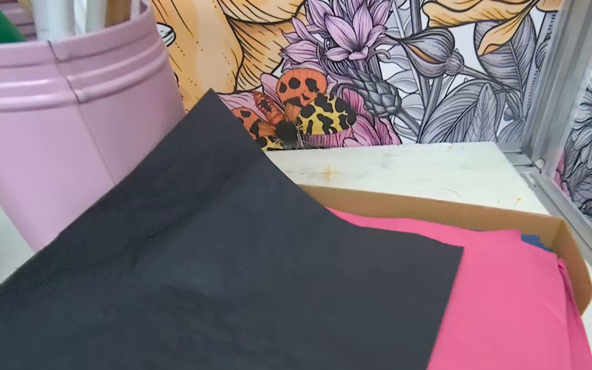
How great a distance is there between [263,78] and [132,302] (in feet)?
0.911

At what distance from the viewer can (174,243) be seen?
23.0cm

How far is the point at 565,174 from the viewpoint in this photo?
40.3 centimetres

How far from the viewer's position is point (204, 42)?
0.423 metres

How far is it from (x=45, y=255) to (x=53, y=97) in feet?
0.222

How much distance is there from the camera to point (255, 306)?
204mm

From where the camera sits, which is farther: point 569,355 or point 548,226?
point 548,226

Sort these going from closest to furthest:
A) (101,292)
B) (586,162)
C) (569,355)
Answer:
(569,355), (101,292), (586,162)

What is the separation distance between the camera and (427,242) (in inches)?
9.23

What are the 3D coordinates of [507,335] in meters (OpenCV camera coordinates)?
(0.113, 0.075, 0.173)

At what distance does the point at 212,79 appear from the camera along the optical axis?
44.0 centimetres

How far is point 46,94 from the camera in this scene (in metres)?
0.191

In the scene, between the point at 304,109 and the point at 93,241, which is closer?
the point at 93,241

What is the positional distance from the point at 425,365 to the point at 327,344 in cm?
5.0

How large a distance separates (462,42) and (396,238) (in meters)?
0.259

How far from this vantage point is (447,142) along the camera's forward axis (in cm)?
44.5

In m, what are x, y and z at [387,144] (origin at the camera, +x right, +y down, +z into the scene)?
(0.113, -0.045, 0.453)

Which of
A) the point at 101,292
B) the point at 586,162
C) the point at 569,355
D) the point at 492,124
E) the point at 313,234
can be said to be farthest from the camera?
the point at 492,124

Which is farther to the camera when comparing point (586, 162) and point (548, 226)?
point (586, 162)

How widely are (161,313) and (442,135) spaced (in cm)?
36.2

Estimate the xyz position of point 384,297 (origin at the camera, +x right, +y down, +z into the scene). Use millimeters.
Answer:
(50, 59, 200)

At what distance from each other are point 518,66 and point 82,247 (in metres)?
0.429

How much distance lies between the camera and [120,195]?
0.213 m
